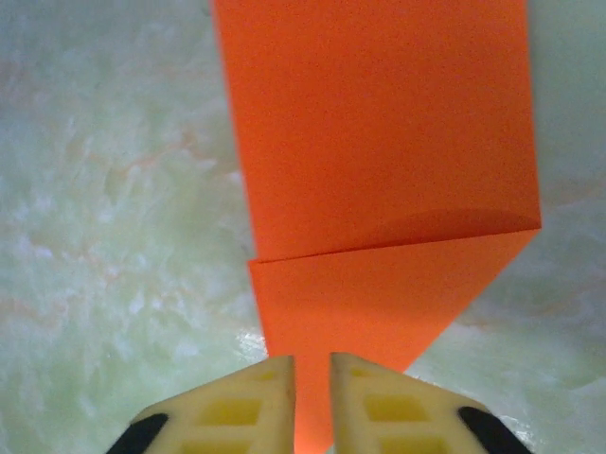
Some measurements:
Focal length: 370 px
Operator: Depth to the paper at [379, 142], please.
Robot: 135 millimetres
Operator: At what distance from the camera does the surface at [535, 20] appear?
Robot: 117 millimetres
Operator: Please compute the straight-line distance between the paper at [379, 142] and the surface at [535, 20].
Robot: 62 millimetres
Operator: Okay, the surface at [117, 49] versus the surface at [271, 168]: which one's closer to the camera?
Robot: the surface at [271, 168]
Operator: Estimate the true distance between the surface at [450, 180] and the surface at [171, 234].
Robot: 132 millimetres
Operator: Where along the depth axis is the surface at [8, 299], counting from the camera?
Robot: 247 millimetres
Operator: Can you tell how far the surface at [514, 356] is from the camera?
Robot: 124 millimetres
